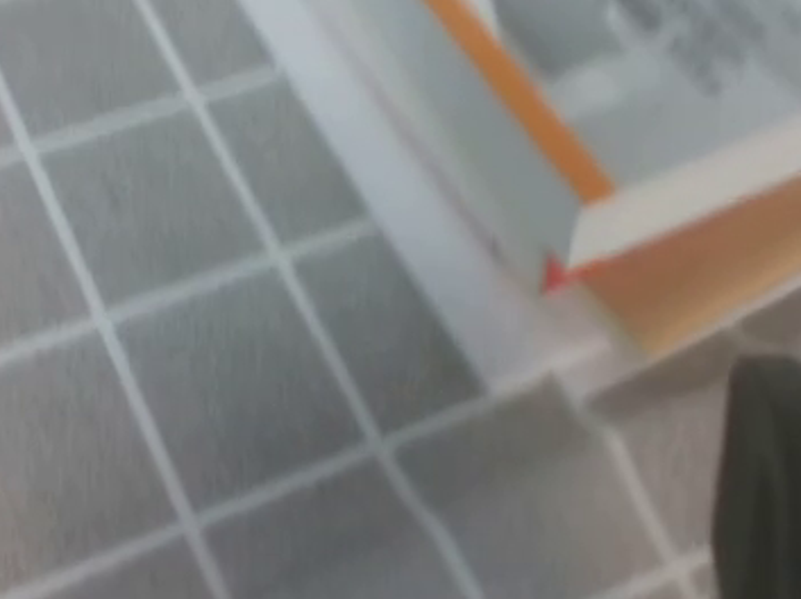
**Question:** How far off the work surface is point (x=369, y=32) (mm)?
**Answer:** approx. 18 millimetres

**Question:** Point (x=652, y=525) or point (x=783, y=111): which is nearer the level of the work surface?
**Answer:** point (x=652, y=525)

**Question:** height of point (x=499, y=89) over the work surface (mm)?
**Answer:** approx. 42 millimetres

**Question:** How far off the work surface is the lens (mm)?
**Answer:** approx. 240 millimetres

